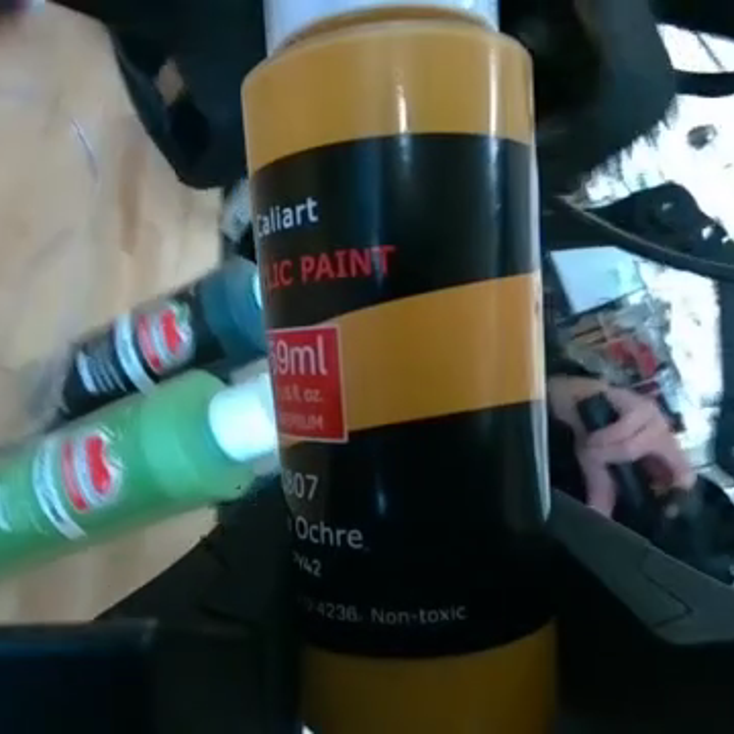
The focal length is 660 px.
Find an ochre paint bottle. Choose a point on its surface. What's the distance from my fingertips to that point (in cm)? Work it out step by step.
Where the fingertips would meet: pixel (405, 488), depth: about 11.0 cm
Ochre paint bottle: pixel (390, 88), depth: about 6.6 cm
Forward = object depth - fingertip depth = 6.6 - 11.0 = -4.4 cm
Right of the fingertips: about -0.5 cm
Down from the fingertips: about -4.8 cm
Total distance = sqrt(forward^2 + right^2 + down^2) = sqrt((-4.4)^2 + (-0.5)^2 + (-4.8)^2) = 6.5 cm
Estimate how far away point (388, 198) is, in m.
0.067
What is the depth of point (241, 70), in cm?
15.5
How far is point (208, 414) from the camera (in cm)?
23.5
